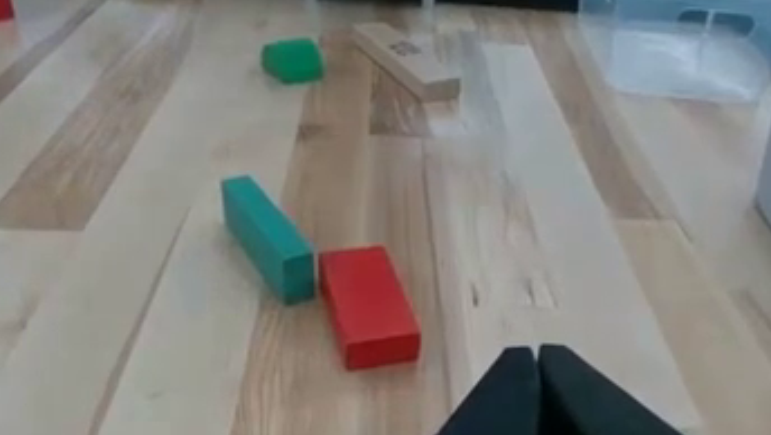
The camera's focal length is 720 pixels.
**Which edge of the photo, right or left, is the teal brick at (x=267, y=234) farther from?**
right

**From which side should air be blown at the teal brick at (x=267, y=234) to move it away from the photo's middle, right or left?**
right

